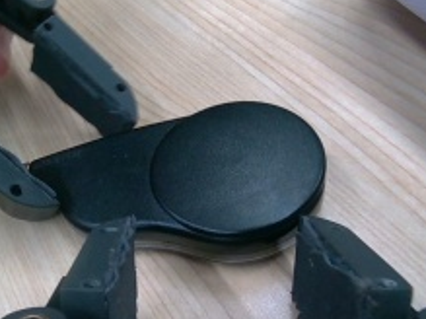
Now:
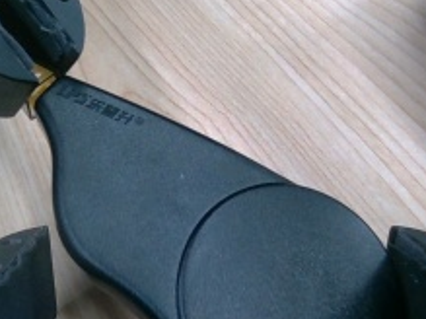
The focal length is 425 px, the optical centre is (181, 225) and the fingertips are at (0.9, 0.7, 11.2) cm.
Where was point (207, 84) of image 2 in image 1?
[178, 91]
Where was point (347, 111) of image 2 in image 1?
[302, 93]
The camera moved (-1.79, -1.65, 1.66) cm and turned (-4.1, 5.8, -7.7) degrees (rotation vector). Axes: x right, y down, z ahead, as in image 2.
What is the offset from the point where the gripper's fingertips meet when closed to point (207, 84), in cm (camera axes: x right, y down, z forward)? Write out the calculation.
Match in image 1: (178, 91)
Lens distortion: small
Corrected for the turn = (178, 91) rotated by (4.1, -5.8, 7.7) degrees = (155, 54)
Parallax in x = 155 - 207 = -52 px
Pixels from centre = 155 - 181 = -26 px
Depth = (focal length × move right - pixels from centre × move ahead) / parallax = (425 × (-1.79) - (-26) × 1.66) / (-52) = (-760.75 - (-43.16)) / (-52) = -717.59 / (-52) = 13.8 cm
Right of the camera = (x - centre x) × depth / focal length = (207 - 181) × 13.8 / 425 = 0.8 cm
Down from the camera = (y - centre y) × depth / focal length = (84 - 225) × 13.8 / 425 = -4.6 cm
From the fingertips = (right, down, depth) - fingertips = (0.8, -4.6, 13.8) - (0.9, 0.7, 11.2) = (-0.1, -5.3, 2.6) cm
If I closed now, would that point be between the fingertips? no
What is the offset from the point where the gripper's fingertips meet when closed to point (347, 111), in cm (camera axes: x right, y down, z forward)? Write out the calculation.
Match in image 1: (302, 93)
Lens distortion: small
Corrected for the turn = (302, 93) rotated by (4.1, -5.8, 7.7) degrees = (277, 77)
Parallax in x = 277 - 347 = -70 px
Pixels from centre = 277 - 181 = 96 px
Depth = (focal length × move right - pixels from centre × move ahead) / parallax = (425 × (-1.79) - 96 × 1.66) / (-70) = (-760.75 - 159.36) / (-70) = -920.11 / (-70) = 13.1 cm
Right of the camera = (x - centre x) × depth / focal length = (347 - 181) × 13.1 / 425 = 5.1 cm
Down from the camera = (y - centre y) × depth / focal length = (111 - 225) × 13.1 / 425 = -3.5 cm
From the fingertips = (right, down, depth) - fingertips = (5.1, -3.5, 13.1) - (0.9, 0.7, 11.2) = (4.2, -4.2, 1.9) cm
If I closed now, would that point be between the fingertips? no
